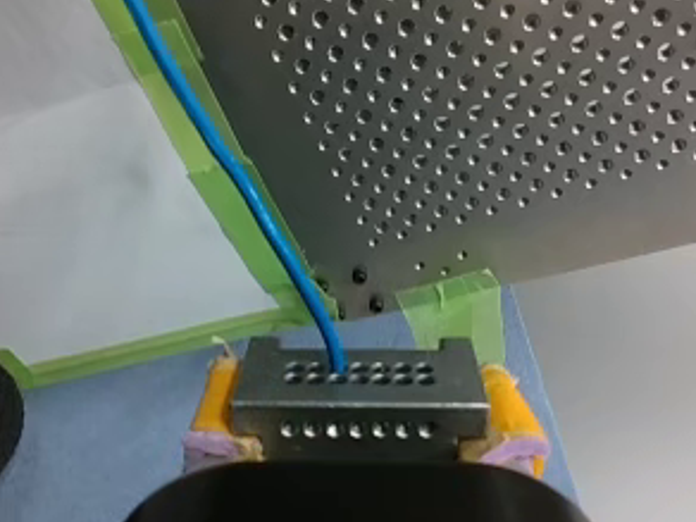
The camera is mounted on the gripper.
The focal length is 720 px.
The range from the camera to pixel 96,179 is 467 millimeters.
The range from the camera to pixel 89,382 is 674 millimeters.
The range from the camera to pixel 556,320 is 639 millimeters.
